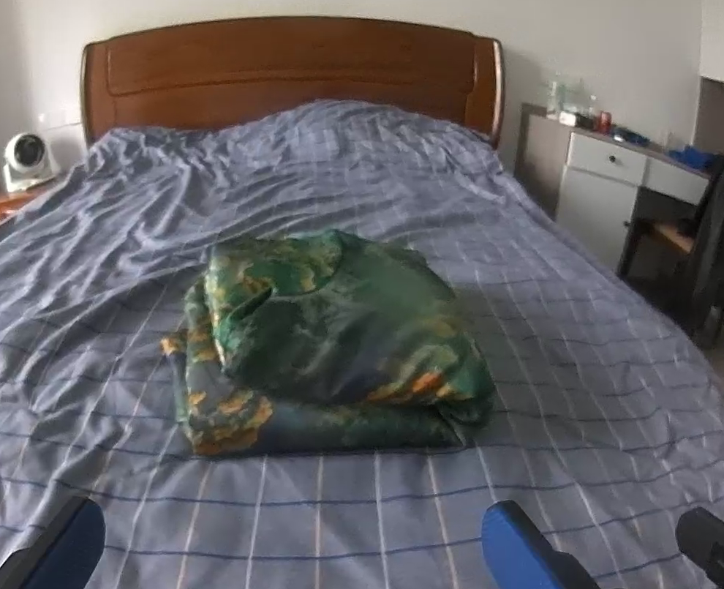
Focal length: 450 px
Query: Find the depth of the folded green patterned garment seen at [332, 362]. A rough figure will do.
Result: Around 364 mm
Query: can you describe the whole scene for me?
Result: a folded green and orange patterned garment sits on a bed with a wrinkled blue-grey checked cover and a brown wooden headboard. on the right there's a white cabinet with drawers and some small items on top, plus part of a chair, and a round white device with a dark front stands on the left. dark and blue gripper parts poke in along the bottom edge.
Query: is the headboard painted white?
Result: no, it's brown wood
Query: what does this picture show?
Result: a bedroom seen from the foot of a bed, with a folded green patterned garment lying on the checked bedding and gripper parts at the bottom edge.
